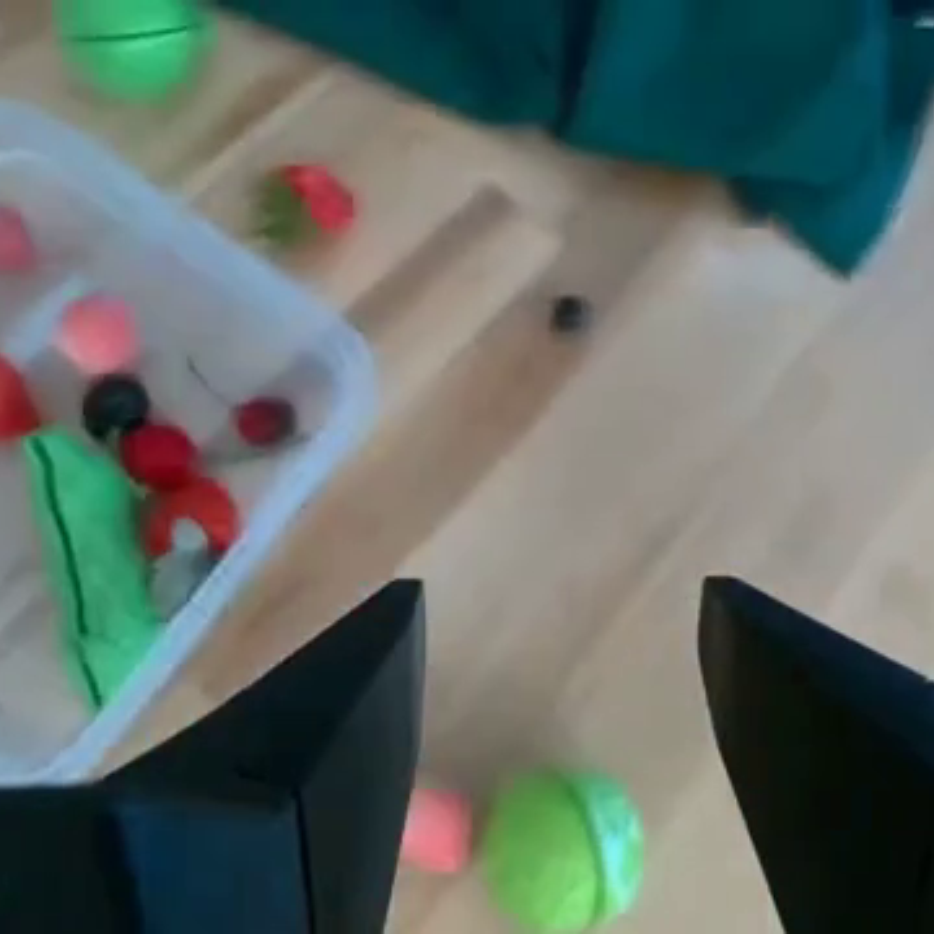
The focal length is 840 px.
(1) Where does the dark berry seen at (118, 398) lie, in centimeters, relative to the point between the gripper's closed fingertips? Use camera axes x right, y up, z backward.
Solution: -14.4, 4.4, -19.0
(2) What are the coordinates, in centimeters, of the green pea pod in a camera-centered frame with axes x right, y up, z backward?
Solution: -13.8, -0.7, -28.2
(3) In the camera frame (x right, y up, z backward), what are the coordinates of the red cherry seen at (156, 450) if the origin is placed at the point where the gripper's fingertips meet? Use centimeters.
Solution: -12.8, 2.5, -18.6
